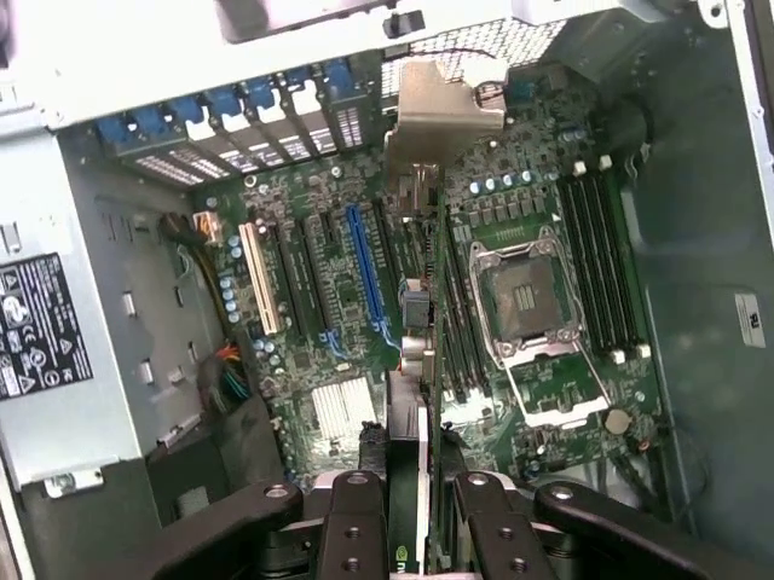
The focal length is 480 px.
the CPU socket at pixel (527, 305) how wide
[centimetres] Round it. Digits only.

8

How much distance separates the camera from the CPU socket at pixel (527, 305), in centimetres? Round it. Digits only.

37

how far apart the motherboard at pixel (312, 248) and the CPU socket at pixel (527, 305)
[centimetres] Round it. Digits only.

17

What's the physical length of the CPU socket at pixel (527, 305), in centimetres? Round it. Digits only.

14

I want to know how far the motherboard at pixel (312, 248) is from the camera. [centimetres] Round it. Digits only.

37

